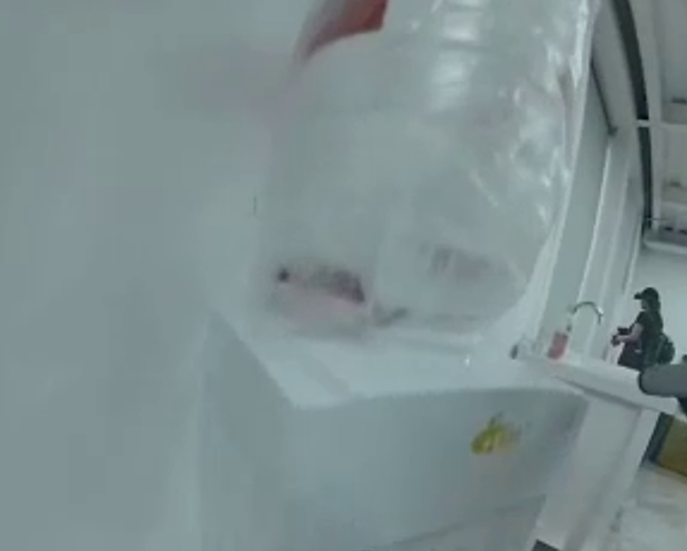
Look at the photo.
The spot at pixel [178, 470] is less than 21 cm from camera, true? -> No.
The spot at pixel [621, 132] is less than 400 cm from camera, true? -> Yes.
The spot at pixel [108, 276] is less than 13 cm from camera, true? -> No.
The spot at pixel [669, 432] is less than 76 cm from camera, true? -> No.
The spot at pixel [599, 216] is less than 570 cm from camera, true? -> Yes.
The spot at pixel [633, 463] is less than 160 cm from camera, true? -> Yes.
